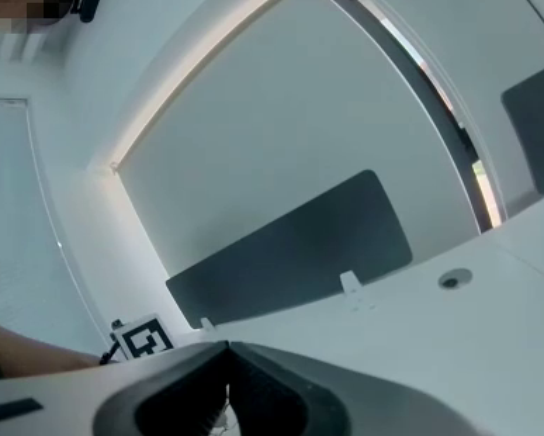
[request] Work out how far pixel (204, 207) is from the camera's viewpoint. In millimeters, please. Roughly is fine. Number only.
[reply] 863
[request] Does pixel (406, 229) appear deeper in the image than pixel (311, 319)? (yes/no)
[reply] yes
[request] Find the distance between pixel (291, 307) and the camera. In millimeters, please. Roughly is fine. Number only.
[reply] 592
